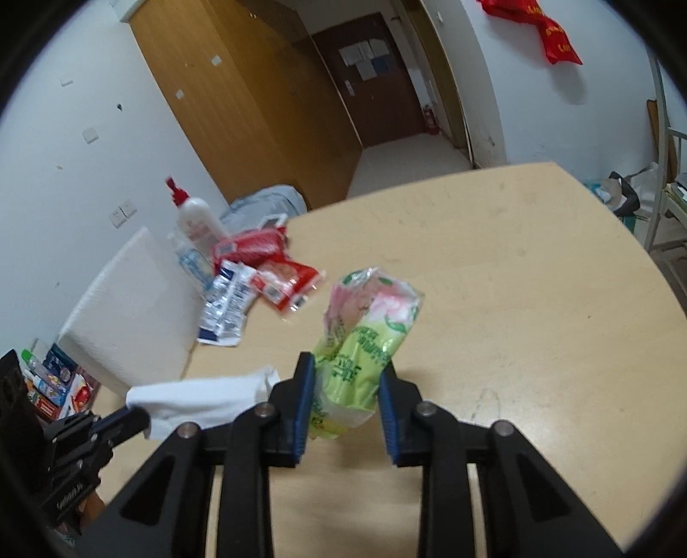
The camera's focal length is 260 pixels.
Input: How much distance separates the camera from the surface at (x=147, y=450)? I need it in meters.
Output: ~0.213 m
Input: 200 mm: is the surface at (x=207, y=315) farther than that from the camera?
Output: Yes
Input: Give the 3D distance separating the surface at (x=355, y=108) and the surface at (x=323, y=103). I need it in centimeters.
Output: ~110.5 cm
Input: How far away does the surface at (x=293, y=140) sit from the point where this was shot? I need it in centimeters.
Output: ~159.2 cm
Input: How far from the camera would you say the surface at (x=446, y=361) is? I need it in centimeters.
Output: ~17.9 cm
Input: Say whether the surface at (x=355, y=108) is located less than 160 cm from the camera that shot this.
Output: No
